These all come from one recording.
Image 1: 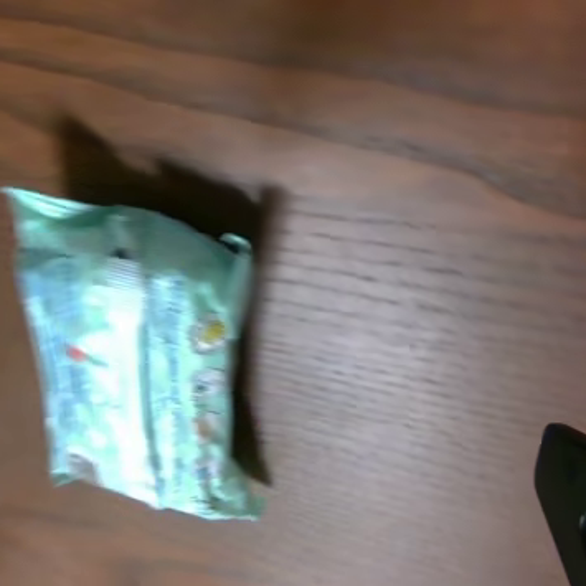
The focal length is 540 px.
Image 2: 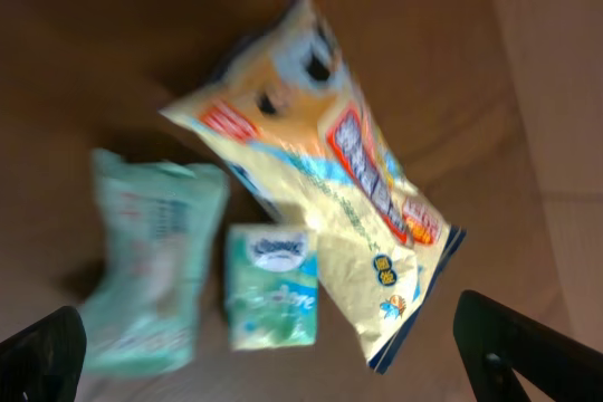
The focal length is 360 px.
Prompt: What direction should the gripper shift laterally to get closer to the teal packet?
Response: Left.

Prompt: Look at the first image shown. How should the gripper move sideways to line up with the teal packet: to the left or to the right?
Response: Left.

